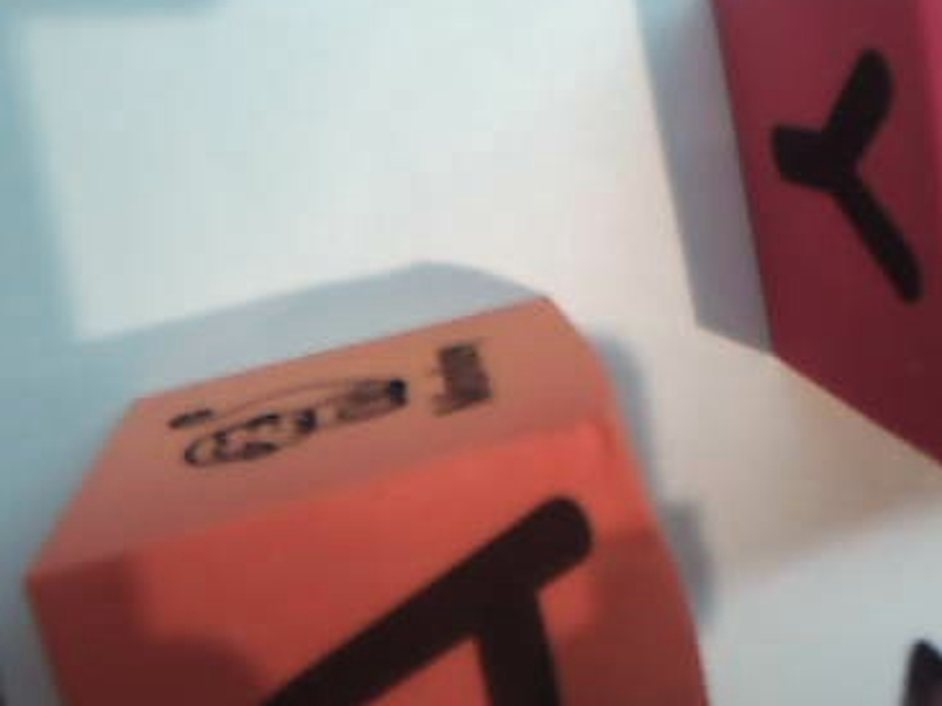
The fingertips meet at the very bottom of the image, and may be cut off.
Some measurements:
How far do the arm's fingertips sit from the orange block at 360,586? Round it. roughly 0.01 m
